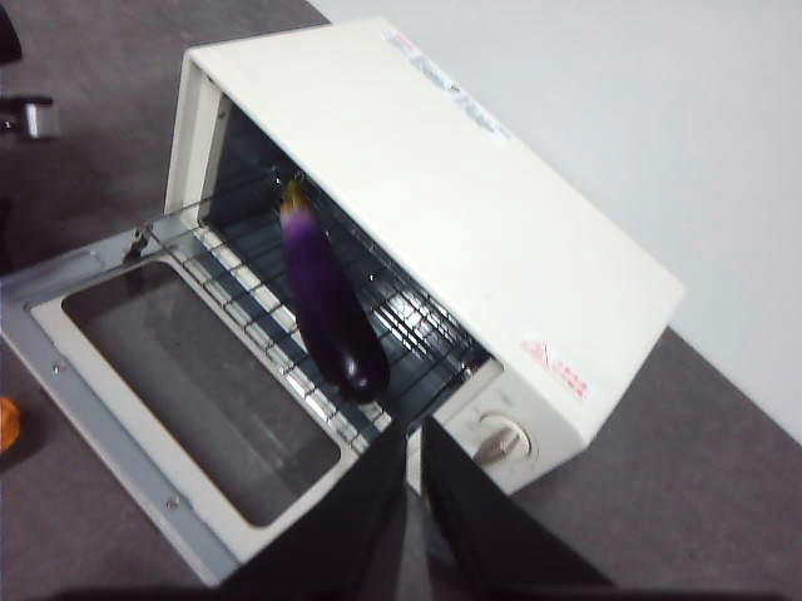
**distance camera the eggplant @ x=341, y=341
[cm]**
40.6

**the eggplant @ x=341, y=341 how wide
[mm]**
45

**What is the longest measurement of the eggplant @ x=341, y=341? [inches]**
6.3

